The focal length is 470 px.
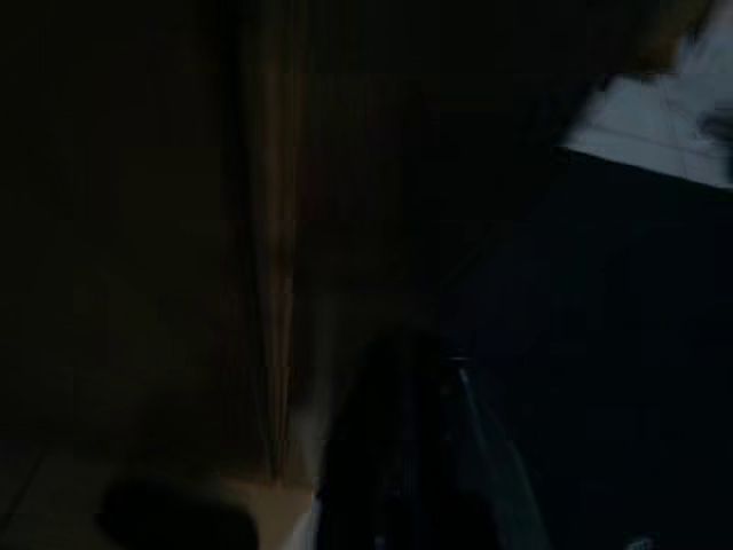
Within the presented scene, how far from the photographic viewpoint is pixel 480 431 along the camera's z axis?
73 mm

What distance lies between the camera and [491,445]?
0.072 metres

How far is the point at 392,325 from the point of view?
11.1 cm

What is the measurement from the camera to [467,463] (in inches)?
2.80

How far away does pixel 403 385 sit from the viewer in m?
0.081
